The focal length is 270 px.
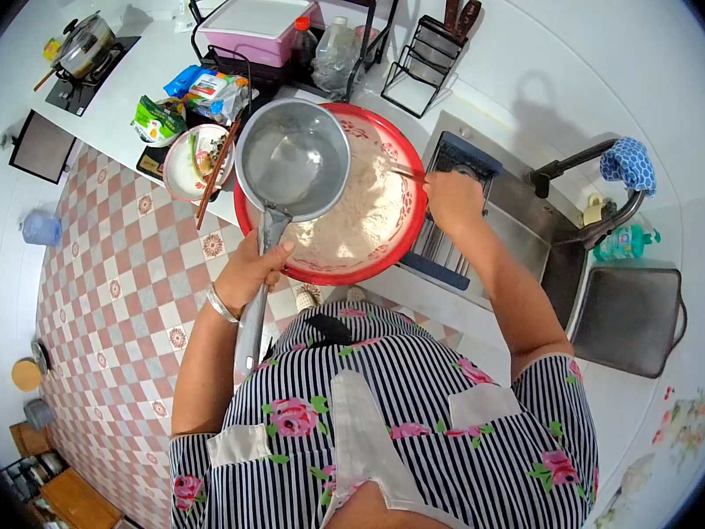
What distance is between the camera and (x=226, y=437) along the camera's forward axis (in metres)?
0.21

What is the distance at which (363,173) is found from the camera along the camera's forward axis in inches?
21.77

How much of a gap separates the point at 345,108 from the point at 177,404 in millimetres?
599

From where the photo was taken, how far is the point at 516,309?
0.31 m

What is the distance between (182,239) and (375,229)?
1.29 meters

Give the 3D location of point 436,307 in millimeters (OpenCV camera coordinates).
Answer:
(193, 100, 602)

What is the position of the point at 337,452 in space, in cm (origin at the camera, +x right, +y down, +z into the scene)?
(-1.3, 16.2, 19.2)

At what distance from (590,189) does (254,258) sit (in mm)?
1017

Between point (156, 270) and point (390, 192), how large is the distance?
4.872 ft

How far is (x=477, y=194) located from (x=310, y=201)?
279 mm

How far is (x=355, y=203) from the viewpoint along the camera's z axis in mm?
561

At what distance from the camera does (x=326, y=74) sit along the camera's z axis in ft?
1.63

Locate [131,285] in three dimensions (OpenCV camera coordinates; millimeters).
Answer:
(-1391, 153, 1281)

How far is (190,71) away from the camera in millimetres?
444

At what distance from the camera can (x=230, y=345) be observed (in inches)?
12.08

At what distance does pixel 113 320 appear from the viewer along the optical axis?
4.201 feet

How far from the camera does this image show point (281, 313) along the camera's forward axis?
4.296 ft

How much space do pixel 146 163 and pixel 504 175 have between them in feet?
3.14
